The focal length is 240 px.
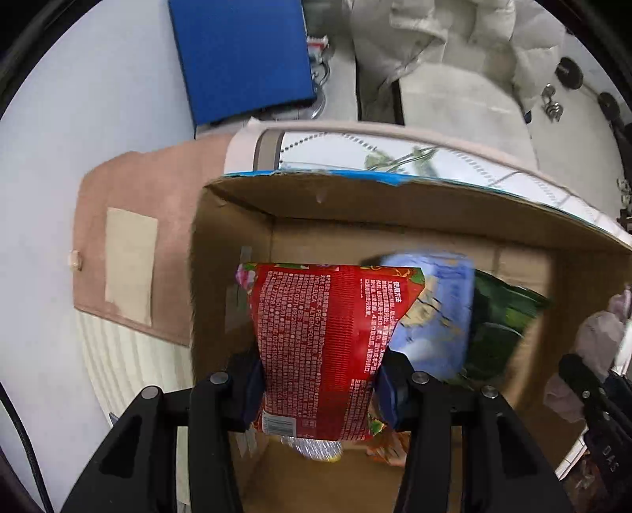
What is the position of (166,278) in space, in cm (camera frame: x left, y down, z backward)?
(16.2, 1.2, -22.5)

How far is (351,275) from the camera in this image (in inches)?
3.83

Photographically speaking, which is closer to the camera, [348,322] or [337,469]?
[348,322]

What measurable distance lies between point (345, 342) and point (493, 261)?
18.0cm

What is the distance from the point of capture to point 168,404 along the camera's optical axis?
0.202ft

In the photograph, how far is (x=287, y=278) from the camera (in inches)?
3.78

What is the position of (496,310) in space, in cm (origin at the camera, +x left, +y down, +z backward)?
(-13.0, 3.2, -13.9)

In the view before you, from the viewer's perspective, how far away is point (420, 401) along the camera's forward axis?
6.4 centimetres

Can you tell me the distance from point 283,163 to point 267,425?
198mm

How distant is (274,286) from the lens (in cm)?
9.3

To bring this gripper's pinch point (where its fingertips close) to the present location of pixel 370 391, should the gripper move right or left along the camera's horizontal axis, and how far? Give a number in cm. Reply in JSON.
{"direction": "right", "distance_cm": 2.2}

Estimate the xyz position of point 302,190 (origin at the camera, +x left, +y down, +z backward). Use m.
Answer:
(0.007, -0.037, -0.111)

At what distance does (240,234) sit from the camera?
0.14 metres

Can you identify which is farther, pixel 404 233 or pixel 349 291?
pixel 404 233

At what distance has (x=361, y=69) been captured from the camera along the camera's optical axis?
0.48 metres

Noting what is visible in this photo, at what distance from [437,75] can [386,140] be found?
52.7cm

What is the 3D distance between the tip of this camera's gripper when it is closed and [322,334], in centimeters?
4.6

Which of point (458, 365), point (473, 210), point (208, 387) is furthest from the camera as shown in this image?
point (458, 365)

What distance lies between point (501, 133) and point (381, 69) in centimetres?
36.0

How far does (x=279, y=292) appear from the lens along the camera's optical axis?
9.1cm

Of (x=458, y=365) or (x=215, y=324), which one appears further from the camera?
(x=458, y=365)

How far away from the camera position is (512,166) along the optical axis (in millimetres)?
181

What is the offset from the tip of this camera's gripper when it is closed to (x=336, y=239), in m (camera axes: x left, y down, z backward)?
(-0.016, -0.057, -0.064)

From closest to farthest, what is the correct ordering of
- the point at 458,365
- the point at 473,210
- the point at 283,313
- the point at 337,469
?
the point at 283,313
the point at 473,210
the point at 458,365
the point at 337,469

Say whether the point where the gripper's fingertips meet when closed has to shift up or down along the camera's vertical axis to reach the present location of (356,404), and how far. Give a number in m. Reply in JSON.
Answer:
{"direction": "down", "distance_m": 0.023}

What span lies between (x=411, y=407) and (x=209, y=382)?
0.07 meters

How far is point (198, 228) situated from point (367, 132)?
17.9 cm
